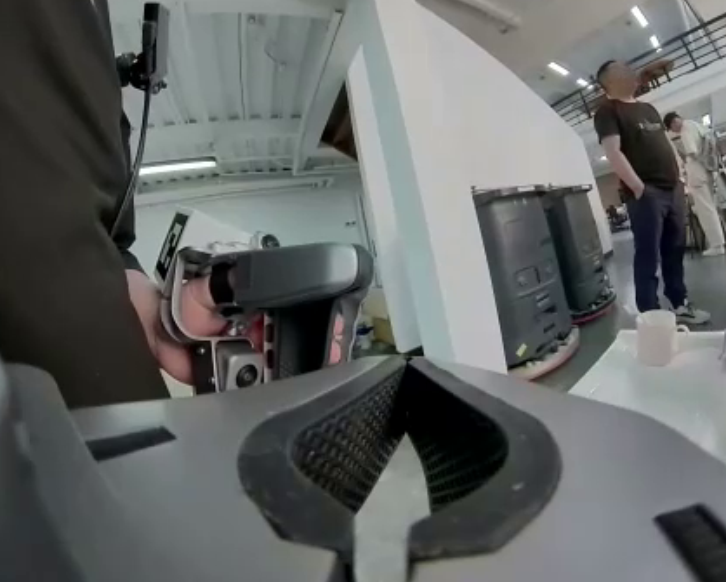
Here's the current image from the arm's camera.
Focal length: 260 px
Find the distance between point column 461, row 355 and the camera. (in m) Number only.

0.88

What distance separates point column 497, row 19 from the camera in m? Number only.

3.37

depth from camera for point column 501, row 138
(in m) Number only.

2.00

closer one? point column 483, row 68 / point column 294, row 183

point column 483, row 68

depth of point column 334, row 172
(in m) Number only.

4.03

